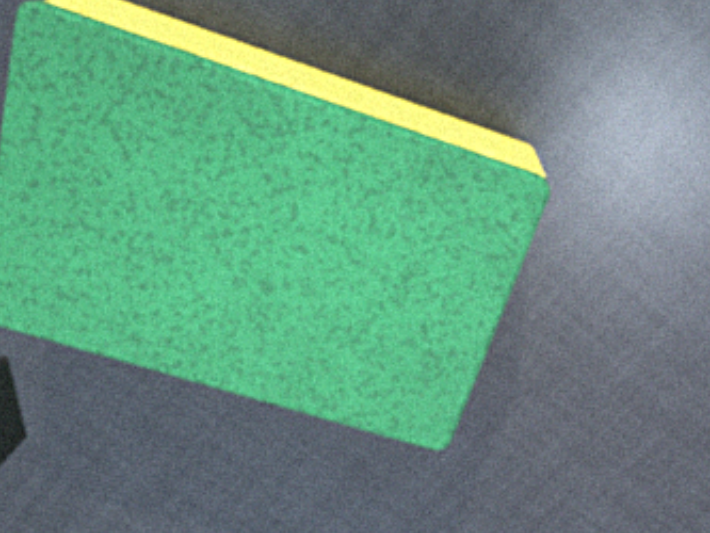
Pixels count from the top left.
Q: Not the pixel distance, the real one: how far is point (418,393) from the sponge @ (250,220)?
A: roughly 2.1 in
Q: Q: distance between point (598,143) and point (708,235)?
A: roughly 1.5 in
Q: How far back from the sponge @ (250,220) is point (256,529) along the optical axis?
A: roughly 2.8 in
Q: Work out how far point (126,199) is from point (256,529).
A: roughly 4.7 in
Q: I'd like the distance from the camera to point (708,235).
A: roughly 7.9 in
